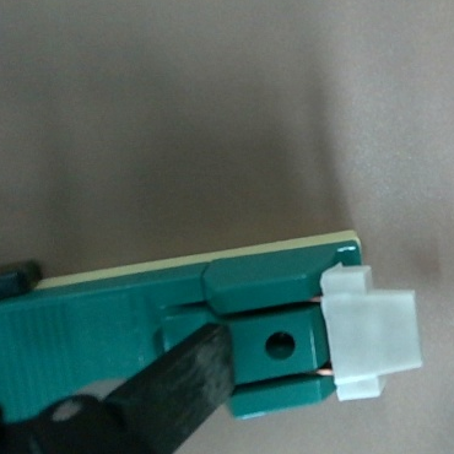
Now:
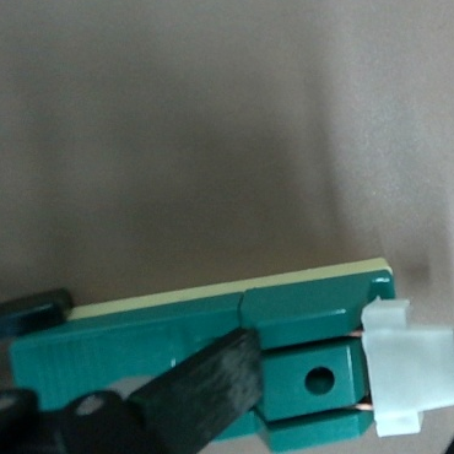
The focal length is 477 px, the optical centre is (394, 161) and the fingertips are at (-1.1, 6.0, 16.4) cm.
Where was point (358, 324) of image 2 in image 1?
[318, 289]
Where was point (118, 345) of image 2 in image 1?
[80, 312]
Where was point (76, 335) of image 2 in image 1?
[38, 303]
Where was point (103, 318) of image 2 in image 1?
[69, 287]
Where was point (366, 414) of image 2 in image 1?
[328, 379]
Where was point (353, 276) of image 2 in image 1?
[320, 246]
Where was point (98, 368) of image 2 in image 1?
[62, 336]
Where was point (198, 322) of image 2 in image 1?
[161, 290]
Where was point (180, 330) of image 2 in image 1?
[144, 298]
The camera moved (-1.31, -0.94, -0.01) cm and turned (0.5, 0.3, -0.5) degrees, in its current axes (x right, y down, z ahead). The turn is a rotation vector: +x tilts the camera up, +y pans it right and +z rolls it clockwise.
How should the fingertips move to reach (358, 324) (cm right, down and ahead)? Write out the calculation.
Same point in image 1: (318, 289)
Lens distortion: small
Without the rotation = (318, 289) rotated by (-0.5, -0.3, 0.5) degrees = (314, 293)
Disparity in x = 314 - 358 = -44 px
Pixels from centre = 314 - 394 = -80 px
Depth = (focal length * move right - pixels from centre * move ahead) / disparity = (477 * (-1.31) - (-80) * (-0.01)) / (-44) = (-624.87 - 0.8) / (-44) = -625.67 / (-44) = 14.2 cm
Right of the camera = (x - centre x) * depth / focal length = (358 - 394) * 14.2 / 477 = -1.1 cm
Down from the camera = (y - centre y) * depth / focal length = (324 - 161) * 14.2 / 477 = 4.9 cm
From the fingertips = (right, down, depth) - fingertips = (-1.1, 4.9, 14.2) - (-1.1, 6.0, 16.4) = (0.0, -1.1, -2.2) cm
Between the fingers? maybe
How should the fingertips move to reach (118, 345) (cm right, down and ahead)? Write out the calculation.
Same point in image 1: (80, 312)
Lens distortion: small
Without the rotation = (80, 312) rotated by (-0.5, -0.3, 0.5) degrees = (74, 314)
Disparity in x = 74 - 118 = -44 px
Pixels from centre = 74 - 394 = -320 px
Depth = (focal length * move right - pixels from centre * move ahead) / disparity = (477 * (-1.31) - (-320) * (-0.01)) / (-44) = (-624.87 - 3.2) / (-44) = -628.07 / (-44) = 14.3 cm
Right of the camera ≈ -8.4 cm
Down from the camera ≈ 5.6 cm
From the fingertips = (right, down, depth) - fingertips = (-8.4, 5.6, 14.3) - (-1.1, 6.0, 16.4) = (-7.3, -0.4, -2.1) cm
Between the fingers? no
